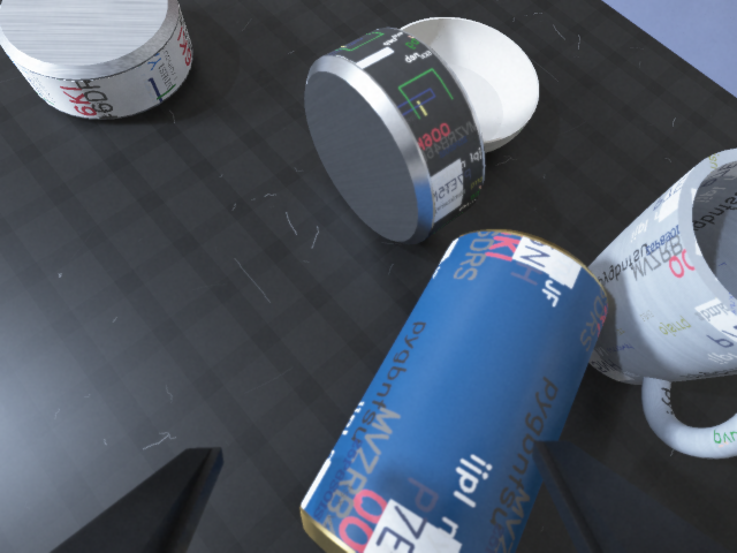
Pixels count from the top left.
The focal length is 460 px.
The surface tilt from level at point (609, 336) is 85 degrees.
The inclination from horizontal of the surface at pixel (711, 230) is 86 degrees.
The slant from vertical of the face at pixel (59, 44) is 90 degrees.
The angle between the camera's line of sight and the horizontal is 67 degrees.
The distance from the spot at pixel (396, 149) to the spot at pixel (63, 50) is 0.171m.
